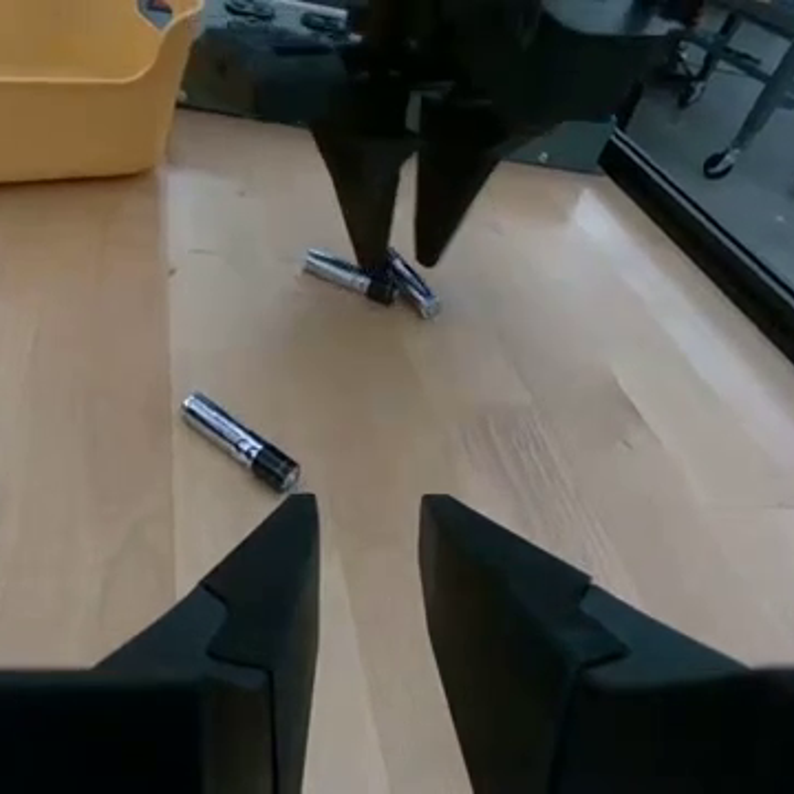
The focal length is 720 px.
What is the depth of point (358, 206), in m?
0.296
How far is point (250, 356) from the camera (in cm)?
26.5
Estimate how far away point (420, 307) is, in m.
0.309
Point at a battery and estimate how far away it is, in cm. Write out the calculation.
Pixel: (221, 428)
Edge pixels: (183, 400), (295, 484)
Span in pixels = sqrt((295 - 183)^2 + (484 - 400)^2) = 140 px
Actual span ≈ 4.5 cm
Depth = focal length * actual span / span in pixels = 720 * 4.5 / 140 = 23.1 cm
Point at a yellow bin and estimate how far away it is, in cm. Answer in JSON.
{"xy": [36, 95], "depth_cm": 28.8}
